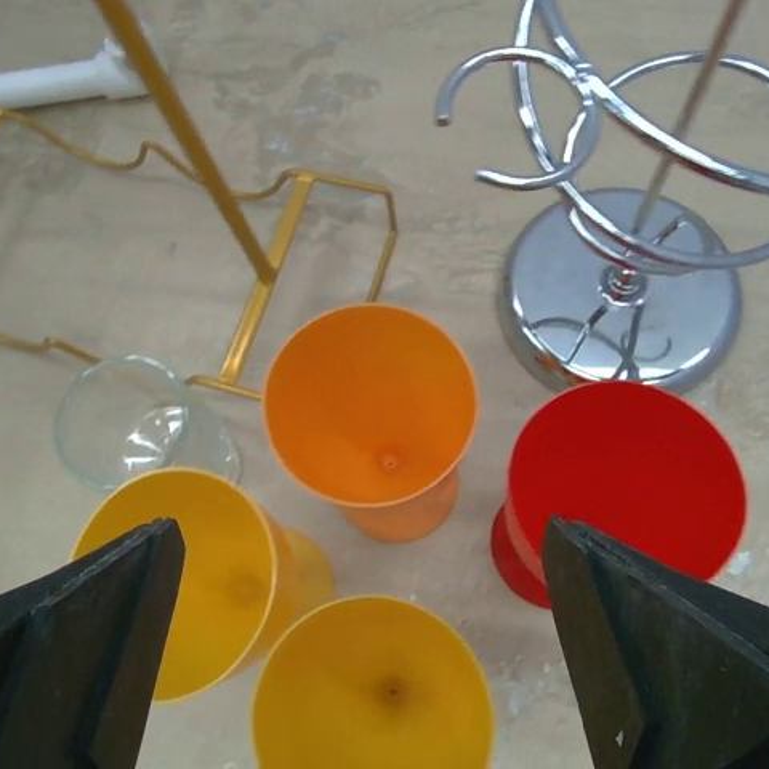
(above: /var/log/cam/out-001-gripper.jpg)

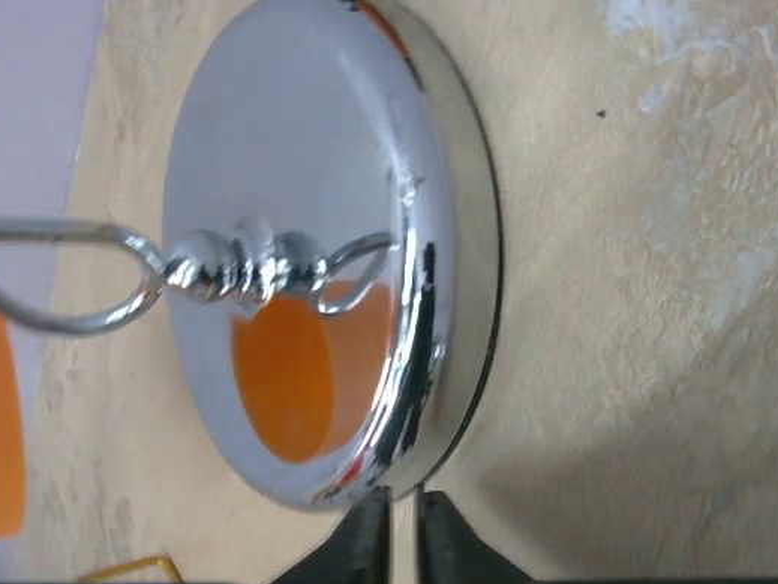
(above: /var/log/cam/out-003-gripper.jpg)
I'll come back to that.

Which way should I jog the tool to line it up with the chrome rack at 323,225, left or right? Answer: left
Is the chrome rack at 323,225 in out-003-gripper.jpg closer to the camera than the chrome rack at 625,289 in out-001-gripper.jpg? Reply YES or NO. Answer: YES.
